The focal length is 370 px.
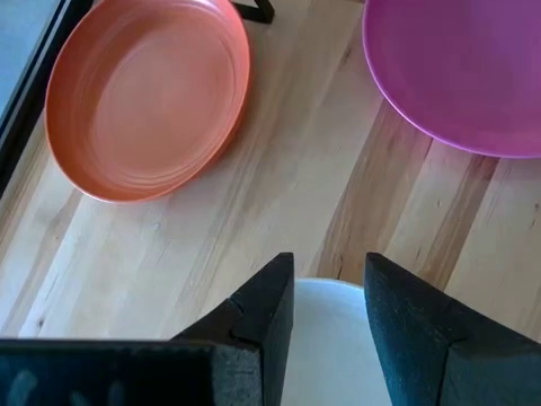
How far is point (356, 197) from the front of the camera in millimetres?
258

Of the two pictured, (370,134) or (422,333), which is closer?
(422,333)

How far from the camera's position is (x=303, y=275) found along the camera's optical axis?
26.3 centimetres

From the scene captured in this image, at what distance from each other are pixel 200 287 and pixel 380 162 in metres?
0.167

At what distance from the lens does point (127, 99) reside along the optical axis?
13.53 inches

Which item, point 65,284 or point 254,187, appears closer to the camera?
point 254,187

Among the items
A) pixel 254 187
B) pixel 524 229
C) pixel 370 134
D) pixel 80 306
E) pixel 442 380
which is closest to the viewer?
pixel 442 380

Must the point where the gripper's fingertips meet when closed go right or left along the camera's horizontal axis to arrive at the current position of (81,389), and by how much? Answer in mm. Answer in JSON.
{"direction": "left", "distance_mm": 38}

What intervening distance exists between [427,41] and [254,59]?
138 mm

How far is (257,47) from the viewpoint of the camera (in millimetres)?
311

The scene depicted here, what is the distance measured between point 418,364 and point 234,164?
246 millimetres

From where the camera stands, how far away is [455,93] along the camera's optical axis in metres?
0.243

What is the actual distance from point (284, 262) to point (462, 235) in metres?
0.179

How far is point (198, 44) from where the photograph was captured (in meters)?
0.326

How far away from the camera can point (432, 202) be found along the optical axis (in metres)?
0.239

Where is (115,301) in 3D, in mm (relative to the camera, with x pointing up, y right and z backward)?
(-83, -129, -316)

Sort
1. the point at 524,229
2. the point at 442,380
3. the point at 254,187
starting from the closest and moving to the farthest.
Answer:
the point at 442,380, the point at 524,229, the point at 254,187

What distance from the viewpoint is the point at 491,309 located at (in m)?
0.216

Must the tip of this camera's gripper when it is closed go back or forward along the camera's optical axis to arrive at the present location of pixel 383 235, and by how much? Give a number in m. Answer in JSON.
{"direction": "forward", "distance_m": 0.139}

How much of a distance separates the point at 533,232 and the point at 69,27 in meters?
0.446

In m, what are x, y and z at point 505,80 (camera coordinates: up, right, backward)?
(0.083, 0.159, -0.233)

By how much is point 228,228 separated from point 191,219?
1.38 inches

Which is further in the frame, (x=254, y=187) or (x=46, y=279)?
(x=46, y=279)

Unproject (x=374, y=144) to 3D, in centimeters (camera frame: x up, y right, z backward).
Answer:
(4.2, 7.6, -26.0)

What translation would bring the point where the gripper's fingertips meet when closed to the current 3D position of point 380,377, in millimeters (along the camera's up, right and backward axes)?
(-93, 52, -121)

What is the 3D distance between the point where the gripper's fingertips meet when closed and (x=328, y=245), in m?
0.154

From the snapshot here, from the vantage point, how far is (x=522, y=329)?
0.682 ft
